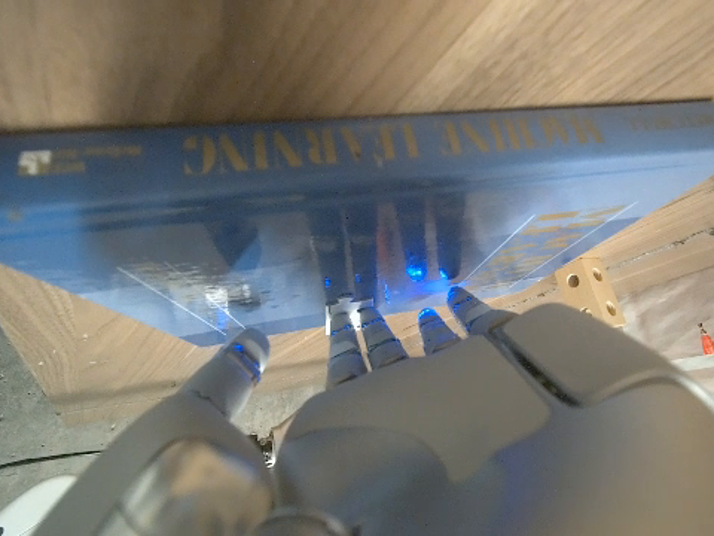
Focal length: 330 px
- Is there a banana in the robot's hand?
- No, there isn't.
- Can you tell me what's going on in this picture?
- A grey robotic hand with blue lights at its fingertips is reaching toward a blue machine learning book by a wooden surface, with a small wooden block with holes off to the right.
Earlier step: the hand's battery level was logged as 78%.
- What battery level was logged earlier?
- 78%
- How far back from the lens is the small wooden block at (585, 283)?
- Approximately 27 centimetres.
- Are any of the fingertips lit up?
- Yes, there are blue lights glowing at the fingertips.
